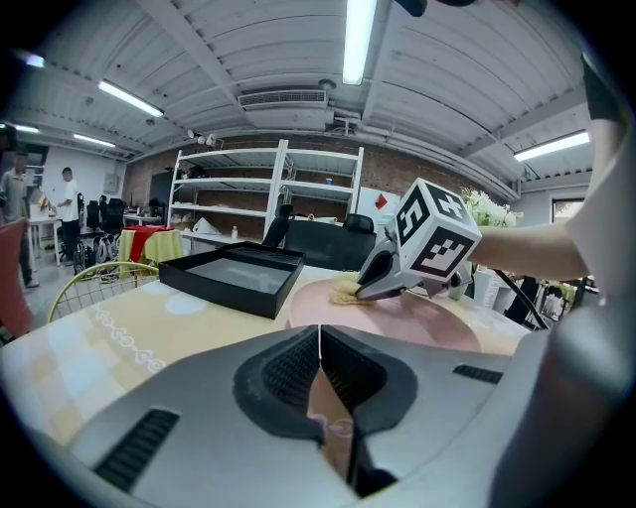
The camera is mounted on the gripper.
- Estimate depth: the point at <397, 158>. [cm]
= 212.3
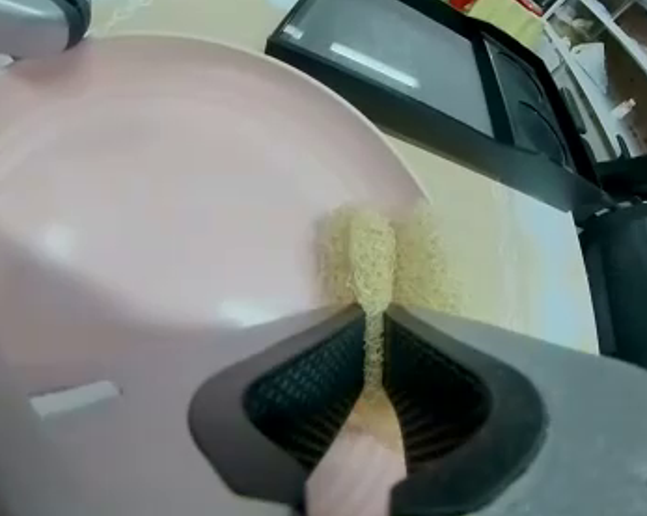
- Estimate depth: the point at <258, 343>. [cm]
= 12.1
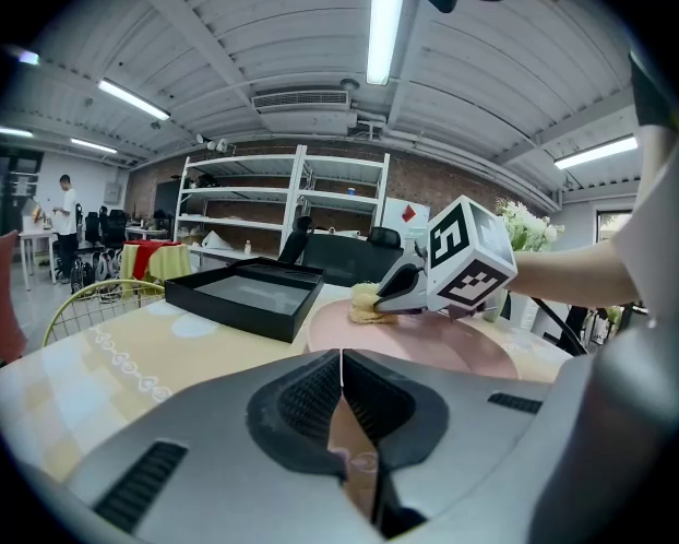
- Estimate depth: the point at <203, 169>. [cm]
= 195.7
